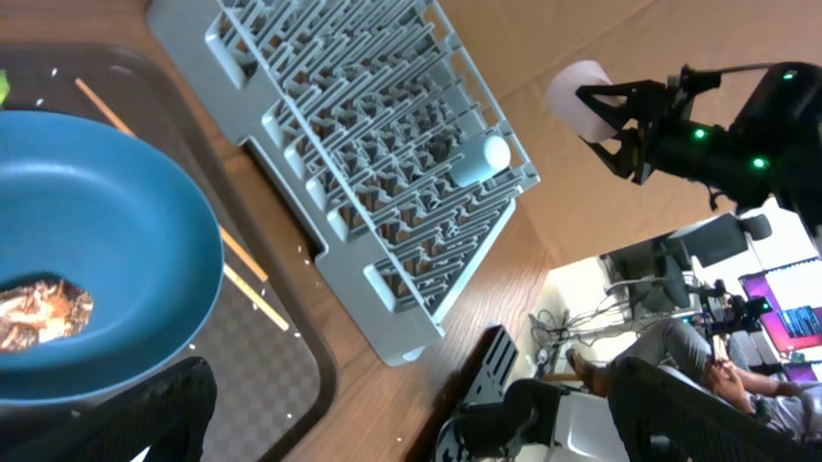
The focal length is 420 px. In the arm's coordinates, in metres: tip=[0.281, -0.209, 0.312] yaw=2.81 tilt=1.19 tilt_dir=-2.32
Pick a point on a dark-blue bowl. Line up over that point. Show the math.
Dark-blue bowl: pixel (109, 225)
Where the gripper would land: (80, 448)
Error right in the picture ≈ -0.040 m (measured parallel to the ground, though from here the point appears right of the landing spot)
Error up in the picture ≈ 0.161 m
Picture right, in the arm's axes = (cos(yaw), sin(yaw)) = (cos(2.81), sin(2.81)) = (-0.946, 0.326)
Picture up, in the arm's axes = (-sin(yaw), cos(yaw)) = (-0.326, -0.946)
Move = error right · picture right + error up · picture up = -0.040 · (-0.946, 0.326) + 0.161 · (-0.326, -0.946) = (-0.015, -0.165) m
New position = tip + move = (0.281, -0.209) + (-0.015, -0.165) = (0.266, -0.374) m
Distance to move = √((-0.015)² + (-0.165)²) = 0.166 m
Lined up before the move (within 0.02 m)? 0.166 ≥ 0.02, so no
